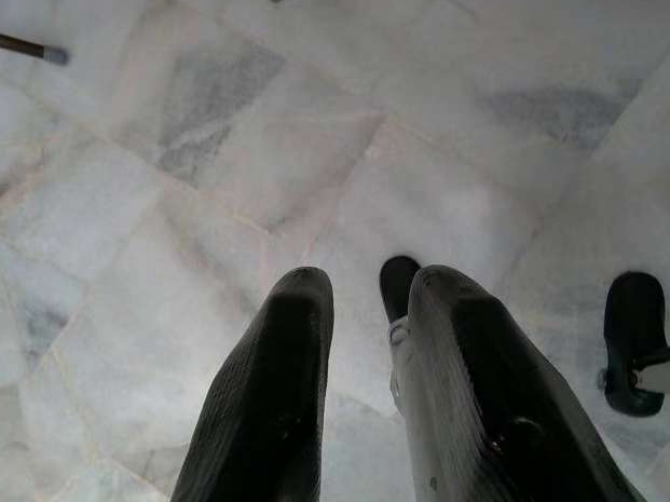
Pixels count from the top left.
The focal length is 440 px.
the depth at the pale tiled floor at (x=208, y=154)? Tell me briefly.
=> Measured from the camera, the pale tiled floor at (x=208, y=154) is 703 mm away.
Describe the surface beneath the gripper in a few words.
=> A pale, marble-like tiled floor.
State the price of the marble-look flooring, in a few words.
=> Can't tell from the photo.
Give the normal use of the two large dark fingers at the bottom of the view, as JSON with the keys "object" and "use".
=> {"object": "gripper fingers", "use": "grasping and holding objects"}
